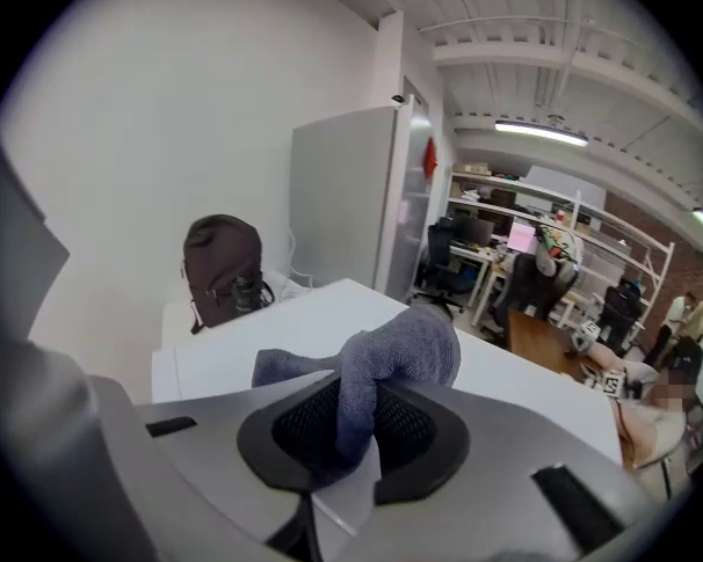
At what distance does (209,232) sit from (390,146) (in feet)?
2.016

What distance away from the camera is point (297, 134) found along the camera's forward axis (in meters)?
0.616

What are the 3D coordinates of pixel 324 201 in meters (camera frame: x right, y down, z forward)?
(-0.111, -0.320, 0.658)

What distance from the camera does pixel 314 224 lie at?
0.723m

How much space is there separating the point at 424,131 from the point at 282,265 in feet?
2.998

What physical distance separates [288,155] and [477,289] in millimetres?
2575

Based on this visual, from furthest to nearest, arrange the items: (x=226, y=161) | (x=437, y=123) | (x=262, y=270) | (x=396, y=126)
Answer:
(x=437, y=123)
(x=262, y=270)
(x=226, y=161)
(x=396, y=126)

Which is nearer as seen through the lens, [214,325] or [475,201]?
[214,325]

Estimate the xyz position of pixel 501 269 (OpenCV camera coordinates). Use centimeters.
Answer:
(154.4, -11.6, 145.1)

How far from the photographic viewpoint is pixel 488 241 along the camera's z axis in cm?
204.7

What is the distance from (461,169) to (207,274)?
10.387 ft

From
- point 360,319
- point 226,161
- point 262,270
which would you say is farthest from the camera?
point 262,270

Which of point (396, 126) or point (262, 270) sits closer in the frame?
point (396, 126)

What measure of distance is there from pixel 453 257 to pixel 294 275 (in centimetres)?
229.4

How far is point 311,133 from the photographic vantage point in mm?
579

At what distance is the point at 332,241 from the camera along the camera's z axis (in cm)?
70.1

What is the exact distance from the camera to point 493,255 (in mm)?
1939

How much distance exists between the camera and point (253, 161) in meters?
0.631

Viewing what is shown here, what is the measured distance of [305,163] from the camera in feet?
2.124

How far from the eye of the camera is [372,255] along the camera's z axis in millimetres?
623

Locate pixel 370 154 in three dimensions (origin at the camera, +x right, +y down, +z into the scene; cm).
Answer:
(6.0, -41.4, 49.4)

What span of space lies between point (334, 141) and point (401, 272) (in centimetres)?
61.1

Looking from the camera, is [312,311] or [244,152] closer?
[312,311]
